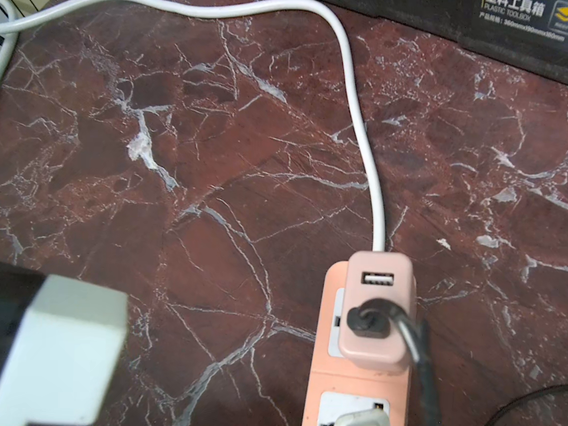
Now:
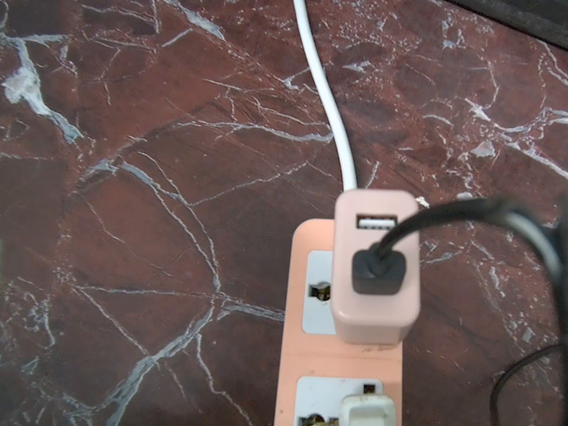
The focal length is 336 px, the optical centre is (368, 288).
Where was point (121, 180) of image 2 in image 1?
[203, 221]
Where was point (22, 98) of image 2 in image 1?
[139, 156]
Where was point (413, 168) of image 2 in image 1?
[437, 212]
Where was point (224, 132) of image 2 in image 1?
[282, 181]
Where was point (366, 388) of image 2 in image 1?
[375, 406]
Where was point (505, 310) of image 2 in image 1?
[514, 347]
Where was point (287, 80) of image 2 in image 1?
[334, 135]
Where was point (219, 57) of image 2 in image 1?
[281, 118]
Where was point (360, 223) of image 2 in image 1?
[365, 278]
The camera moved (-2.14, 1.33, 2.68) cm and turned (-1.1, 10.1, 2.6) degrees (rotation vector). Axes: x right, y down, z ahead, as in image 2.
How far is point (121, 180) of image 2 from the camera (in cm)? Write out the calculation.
Same point in image 1: (203, 221)
Lens distortion: small, but non-square pixels can throw off triangulation
Depth by eye: about 18.8 cm
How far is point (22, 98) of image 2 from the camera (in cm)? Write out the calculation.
Same point in image 1: (139, 156)
Lens distortion: small, but non-square pixels can throw off triangulation
Depth by eye: about 20.1 cm
